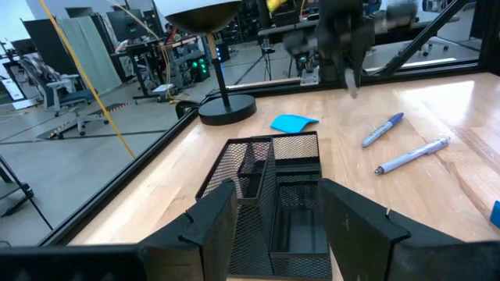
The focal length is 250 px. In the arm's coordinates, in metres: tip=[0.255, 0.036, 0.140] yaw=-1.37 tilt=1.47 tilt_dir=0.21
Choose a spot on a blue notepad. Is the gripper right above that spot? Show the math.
Blue notepad: pixel (293, 123)
Going straight down, the gripper lands: below the picture
Offset right in the picture ≈ 0.053 m
Offset up in the picture ≈ 0.412 m
Picture right, in the arm's axes = (cos(yaw), sin(yaw)) = (cos(-1.37), sin(-1.37)) = (0.199, -0.980)
Picture up, in the arm's axes = (-sin(yaw), cos(yaw)) = (0.980, 0.199)
Move = offset right × picture right + offset up × picture up = 0.053 × (0.199, -0.980) + 0.412 × (0.980, 0.199) = (0.414, 0.030) m
Goal = tip + move = (0.255, 0.036) + (0.414, 0.030) = (0.669, 0.066) m
Distance to move = √(0.414² + 0.030²) = 0.415 m
Lined up (within 0.02 m)? 0.415 ≥ 0.02, so no
